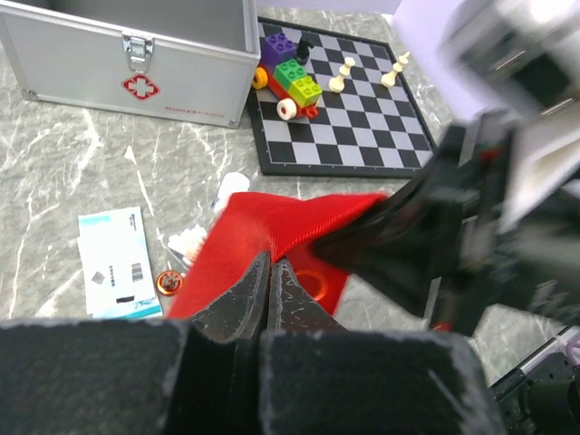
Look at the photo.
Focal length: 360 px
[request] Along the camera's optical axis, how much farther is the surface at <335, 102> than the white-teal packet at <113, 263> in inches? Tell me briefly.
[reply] Roughly 8.1 in farther from the camera.
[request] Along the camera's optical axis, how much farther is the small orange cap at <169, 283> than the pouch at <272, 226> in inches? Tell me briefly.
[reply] Roughly 7.5 in farther from the camera.
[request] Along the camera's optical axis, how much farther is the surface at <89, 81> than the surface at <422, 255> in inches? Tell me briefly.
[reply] Roughly 8.8 in farther from the camera.
